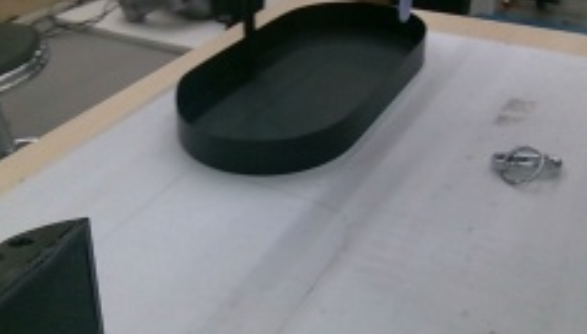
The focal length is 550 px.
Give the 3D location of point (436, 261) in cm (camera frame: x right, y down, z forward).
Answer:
(8.3, 5.5, 31.5)

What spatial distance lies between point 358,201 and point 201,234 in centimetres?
10.5

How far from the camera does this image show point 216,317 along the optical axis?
289 mm

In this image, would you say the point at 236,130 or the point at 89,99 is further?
the point at 89,99

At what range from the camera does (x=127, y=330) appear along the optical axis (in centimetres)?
28.5

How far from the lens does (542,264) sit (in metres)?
0.309

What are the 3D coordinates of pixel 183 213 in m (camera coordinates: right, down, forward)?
(-0.073, 0.031, 0.365)

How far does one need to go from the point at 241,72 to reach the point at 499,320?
0.341 meters

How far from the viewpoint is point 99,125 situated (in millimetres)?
497

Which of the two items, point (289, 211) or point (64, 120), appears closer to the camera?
point (289, 211)

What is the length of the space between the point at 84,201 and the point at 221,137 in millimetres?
104

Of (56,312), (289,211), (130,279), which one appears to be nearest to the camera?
(56,312)

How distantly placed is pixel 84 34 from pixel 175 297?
2.414m

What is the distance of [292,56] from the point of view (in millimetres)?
559

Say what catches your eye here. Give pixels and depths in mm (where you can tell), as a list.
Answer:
- tray (302, 87): 508 mm
- ring (527, 163)

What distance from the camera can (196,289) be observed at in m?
0.308

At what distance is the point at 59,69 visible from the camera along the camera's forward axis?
7.123 ft

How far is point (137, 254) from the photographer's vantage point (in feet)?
1.097
